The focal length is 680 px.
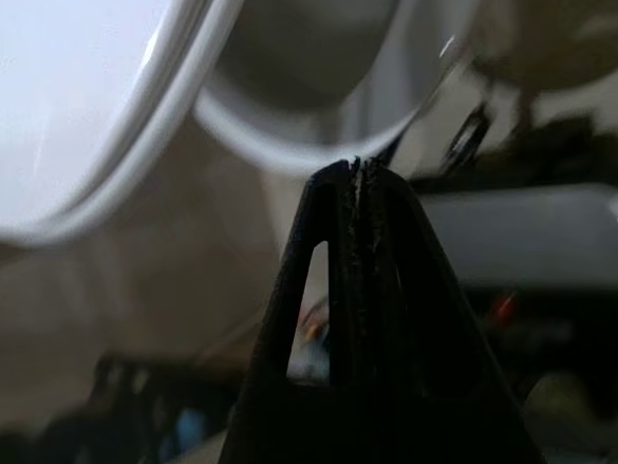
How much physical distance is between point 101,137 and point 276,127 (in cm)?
23.7

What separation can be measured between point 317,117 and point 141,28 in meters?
0.237

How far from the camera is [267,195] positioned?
1235mm

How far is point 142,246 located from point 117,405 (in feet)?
1.175

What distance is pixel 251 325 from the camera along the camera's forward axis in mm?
1232

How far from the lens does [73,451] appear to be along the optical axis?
0.677 m

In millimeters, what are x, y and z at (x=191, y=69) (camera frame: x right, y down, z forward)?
(-48, -66, 273)

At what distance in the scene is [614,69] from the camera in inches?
30.40

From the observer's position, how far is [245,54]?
546 millimetres

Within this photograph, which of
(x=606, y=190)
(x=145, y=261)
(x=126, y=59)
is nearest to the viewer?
(x=126, y=59)

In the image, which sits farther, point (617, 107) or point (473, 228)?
point (617, 107)

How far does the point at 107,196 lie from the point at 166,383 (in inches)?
16.90

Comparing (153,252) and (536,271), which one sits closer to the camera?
(536,271)

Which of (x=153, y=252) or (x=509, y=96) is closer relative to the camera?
(x=509, y=96)

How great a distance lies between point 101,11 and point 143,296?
0.795 metres

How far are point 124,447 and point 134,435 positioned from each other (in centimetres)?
1.5

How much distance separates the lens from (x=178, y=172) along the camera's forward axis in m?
1.070

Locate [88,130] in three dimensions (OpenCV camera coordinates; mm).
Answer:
(-97, -45, 296)

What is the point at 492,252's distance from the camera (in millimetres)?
633

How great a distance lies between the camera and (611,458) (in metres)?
0.398

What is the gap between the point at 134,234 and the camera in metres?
1.017

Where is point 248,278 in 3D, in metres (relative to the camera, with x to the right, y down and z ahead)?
(-0.108, 0.082, 1.220)

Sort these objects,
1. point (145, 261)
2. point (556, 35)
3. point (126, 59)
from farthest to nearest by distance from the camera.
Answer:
point (145, 261) > point (556, 35) > point (126, 59)
